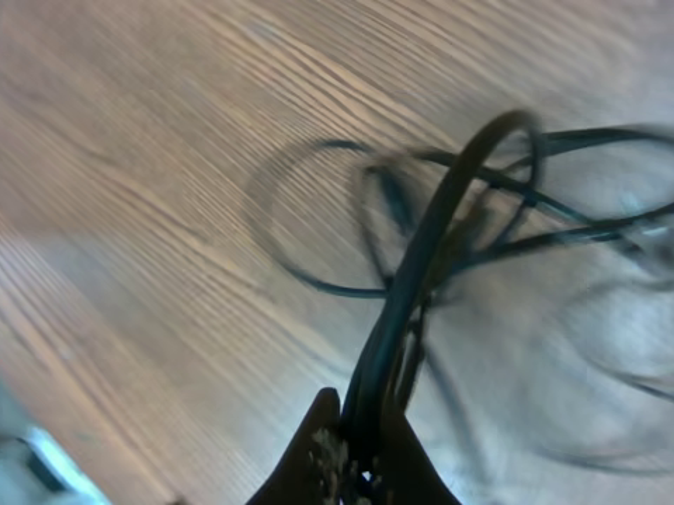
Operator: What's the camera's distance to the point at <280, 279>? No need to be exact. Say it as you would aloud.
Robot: thirty-four centimetres
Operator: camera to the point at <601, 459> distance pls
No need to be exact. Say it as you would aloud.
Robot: twenty-six centimetres
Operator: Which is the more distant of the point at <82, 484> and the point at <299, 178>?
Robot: the point at <82, 484>
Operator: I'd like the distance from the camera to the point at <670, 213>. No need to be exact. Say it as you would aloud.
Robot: twenty-four centimetres
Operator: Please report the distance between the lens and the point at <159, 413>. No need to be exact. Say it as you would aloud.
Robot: thirty-nine centimetres
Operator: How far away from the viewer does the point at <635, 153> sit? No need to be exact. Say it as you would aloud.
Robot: twenty-four centimetres
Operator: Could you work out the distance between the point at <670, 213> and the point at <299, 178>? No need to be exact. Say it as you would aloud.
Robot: twenty-three centimetres
